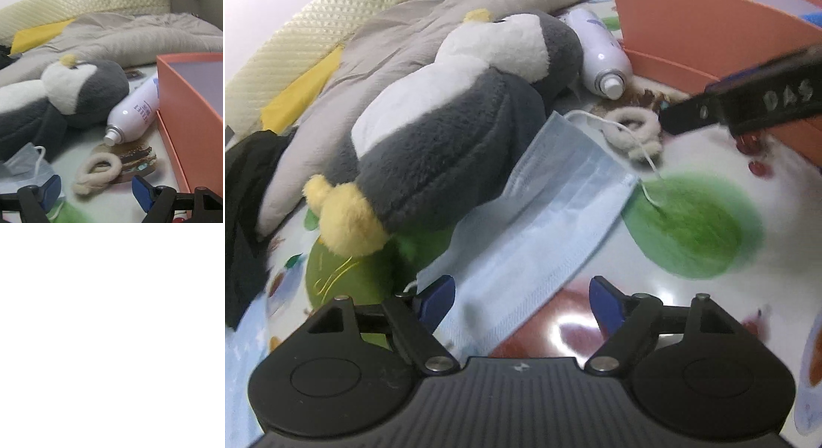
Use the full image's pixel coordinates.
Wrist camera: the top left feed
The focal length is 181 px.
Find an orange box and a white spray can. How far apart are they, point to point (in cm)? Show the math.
Orange box: pixel (202, 121), depth ≈ 12.0 cm
White spray can: pixel (135, 111), depth ≈ 25.7 cm
Difference in the image plane ≈ 3.4 cm
Depth difference = 25.7 − 12.0 = 13.7 cm
Distance = √(difference in the image plane² + depth difference²) = √(3.4² + 13.7²) = 14.1 cm
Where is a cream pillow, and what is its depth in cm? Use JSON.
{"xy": [81, 5], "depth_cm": 142.2}
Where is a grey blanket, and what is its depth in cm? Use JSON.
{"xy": [129, 39], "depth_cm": 48.9}
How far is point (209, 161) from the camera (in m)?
0.113
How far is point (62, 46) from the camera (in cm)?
69.5
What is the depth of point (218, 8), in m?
1.124
